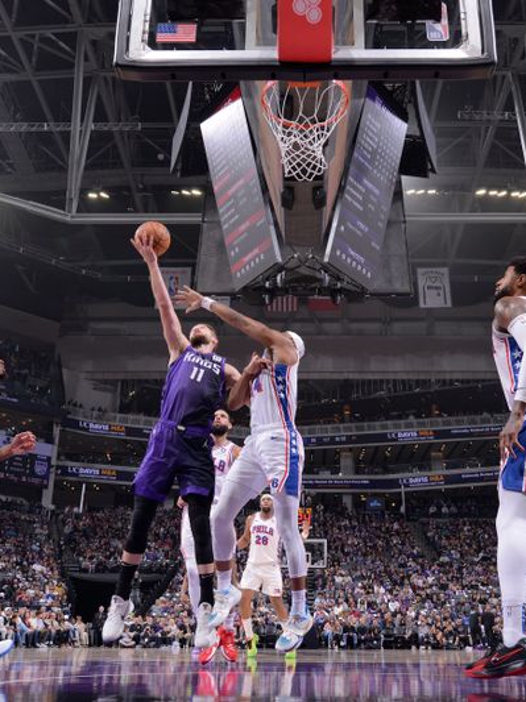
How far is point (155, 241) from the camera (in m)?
5.004
